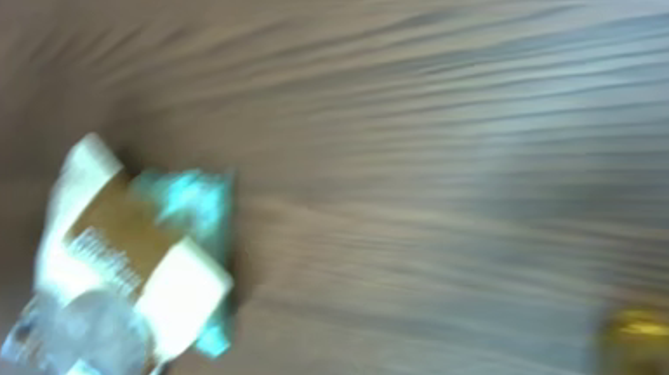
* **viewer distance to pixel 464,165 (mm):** 340
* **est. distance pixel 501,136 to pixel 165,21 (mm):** 259
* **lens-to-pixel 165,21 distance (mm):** 425
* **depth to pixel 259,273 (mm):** 409
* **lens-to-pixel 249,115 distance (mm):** 401
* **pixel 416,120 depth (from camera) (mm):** 350
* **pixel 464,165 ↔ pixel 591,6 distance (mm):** 111
